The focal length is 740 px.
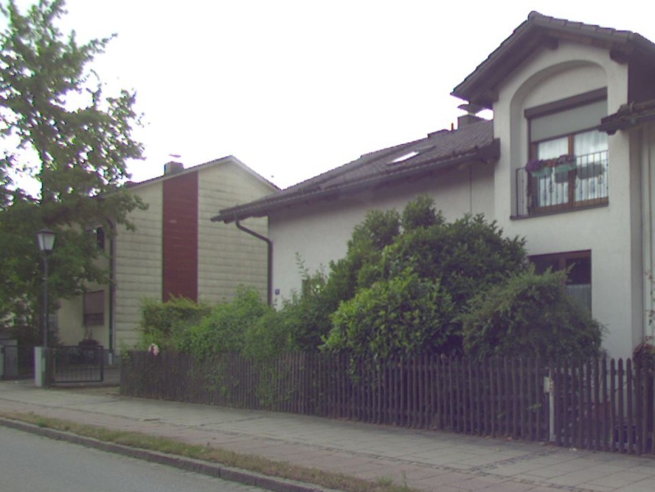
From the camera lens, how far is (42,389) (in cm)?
2079

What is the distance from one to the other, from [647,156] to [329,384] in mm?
6585

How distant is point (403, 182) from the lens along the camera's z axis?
16601mm

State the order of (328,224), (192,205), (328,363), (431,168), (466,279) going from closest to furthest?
(466,279), (328,363), (431,168), (328,224), (192,205)

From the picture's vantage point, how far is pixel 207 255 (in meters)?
31.9

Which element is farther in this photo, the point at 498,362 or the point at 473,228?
the point at 473,228

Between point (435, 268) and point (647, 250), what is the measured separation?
12.2 ft

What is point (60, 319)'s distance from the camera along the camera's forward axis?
33.9m

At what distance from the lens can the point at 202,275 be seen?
3170 cm

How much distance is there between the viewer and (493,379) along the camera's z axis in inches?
353

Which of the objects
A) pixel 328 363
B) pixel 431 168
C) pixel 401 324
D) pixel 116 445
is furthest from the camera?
pixel 431 168

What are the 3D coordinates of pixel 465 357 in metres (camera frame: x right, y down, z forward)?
(1.82, 1.43, 9.49)

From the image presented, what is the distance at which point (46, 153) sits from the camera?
98.0 feet

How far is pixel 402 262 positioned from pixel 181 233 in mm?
20396

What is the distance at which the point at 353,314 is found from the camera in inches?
436

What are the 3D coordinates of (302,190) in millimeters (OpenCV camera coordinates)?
(-600, -1398, 19845)

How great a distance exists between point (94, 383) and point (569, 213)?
16162 mm

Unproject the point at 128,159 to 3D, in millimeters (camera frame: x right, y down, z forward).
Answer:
(-7157, -2997, 29292)

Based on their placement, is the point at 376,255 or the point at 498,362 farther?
the point at 376,255

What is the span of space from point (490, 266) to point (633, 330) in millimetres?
2698

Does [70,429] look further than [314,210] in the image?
No

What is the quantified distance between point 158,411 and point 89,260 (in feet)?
47.7

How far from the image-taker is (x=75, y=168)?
2974 centimetres
